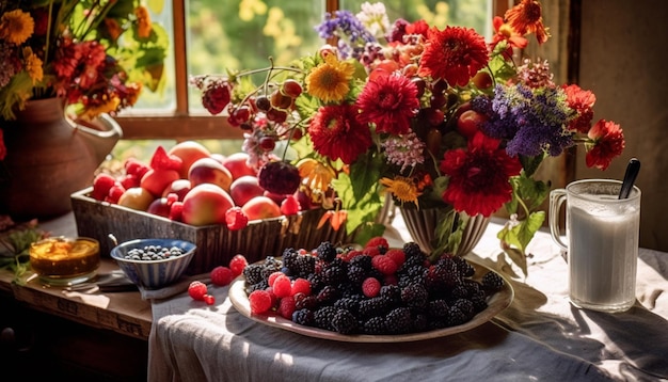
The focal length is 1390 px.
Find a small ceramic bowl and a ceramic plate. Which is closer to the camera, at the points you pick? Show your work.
Small ceramic bowl: pixel (153, 266), depth: about 162.0 cm
Ceramic plate: pixel (325, 334), depth: about 144.5 cm
Compare the depths: 144.5 < 162.0
Closer to the camera: ceramic plate
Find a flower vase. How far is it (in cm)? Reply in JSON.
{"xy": [430, 224], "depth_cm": 165.1}
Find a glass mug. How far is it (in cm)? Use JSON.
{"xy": [599, 242], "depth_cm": 152.0}
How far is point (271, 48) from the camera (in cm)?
216.8
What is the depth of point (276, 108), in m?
1.616
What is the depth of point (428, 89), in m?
1.581
